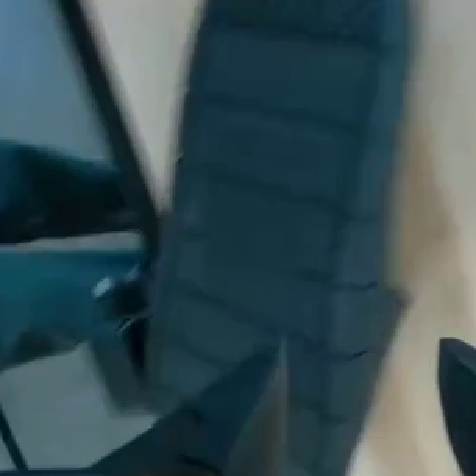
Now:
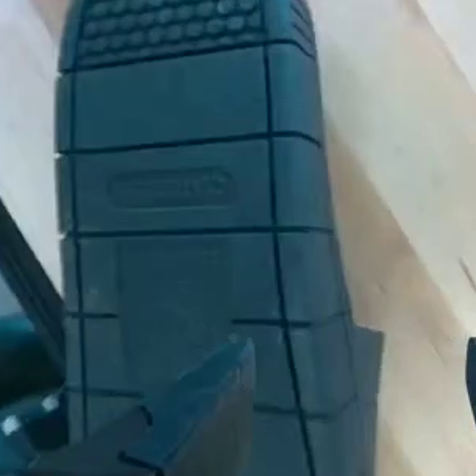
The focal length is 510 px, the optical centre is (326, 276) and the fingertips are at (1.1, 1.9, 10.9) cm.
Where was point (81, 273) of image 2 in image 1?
[184, 198]
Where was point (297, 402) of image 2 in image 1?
[325, 340]
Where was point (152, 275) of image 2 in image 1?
[238, 207]
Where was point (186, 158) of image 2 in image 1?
[287, 124]
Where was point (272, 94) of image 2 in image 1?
[366, 93]
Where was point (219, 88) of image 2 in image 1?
[329, 74]
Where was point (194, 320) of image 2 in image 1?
[261, 259]
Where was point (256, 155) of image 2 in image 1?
[339, 143]
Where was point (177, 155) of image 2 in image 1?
[277, 123]
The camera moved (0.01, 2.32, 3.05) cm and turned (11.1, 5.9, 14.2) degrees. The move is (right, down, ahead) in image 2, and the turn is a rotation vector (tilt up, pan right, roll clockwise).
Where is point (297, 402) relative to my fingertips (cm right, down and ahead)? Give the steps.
In image 1: (325, 340)
Lens distortion: small
Without the rotation = (325, 340) rotated by (-11.1, -5.9, -14.2) degrees = (301, 449)
Shift in y = 449 - 402 = 47 px
Pixels from centre = 449 - 276 = 173 px
Depth = (focal length * move down - pixels from centre * move ahead) / shift = (510 * 2.32 - 173 * 3.05) / 47 = (1183.2 - 527.65) / 47 = 655.55 / 47 = 13.9 cm
Right of the camera = (x - centre x) * depth / focal length = (297 - 326) * 13.9 / 510 = -0.8 cm
Down from the camera = (y - centre y) * depth / focal length = (402 - 276) * 13.9 / 510 = 3.4 cm
Offset = (right, down, depth) - fingertips = (-0.8, 3.4, 13.9) - (1.1, 1.9, 10.9) = (-1.9, 1.5, 3.0) cm
Between the fingers? no
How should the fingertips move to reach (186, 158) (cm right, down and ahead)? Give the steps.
In image 1: (287, 124)
Lens distortion: small
Without the rotation = (287, 124) rotated by (-11.1, -5.9, -14.2) degrees = (213, 245)
Shift in y = 245 - 158 = 87 px
Pixels from centre = 245 - 276 = -31 px
Depth = (focal length * move down - pixels from centre * move ahead) / shift = (510 * 2.32 - (-31) * 3.05) / 87 = (1183.2 - (-94.55)) / 87 = 1277.75 / 87 = 14.7 cm
Right of the camera = (x - centre x) * depth / focal length = (186 - 326) * 14.7 / 510 = -4.0 cm
Down from the camera = (y - centre y) * depth / focal length = (158 - 276) * 14.7 / 510 = -3.4 cm
Offset = (right, down, depth) - fingertips = (-4.0, -3.4, 14.7) - (1.1, 1.9, 10.9) = (-5.1, -5.3, 3.8) cm
Between the fingers? no
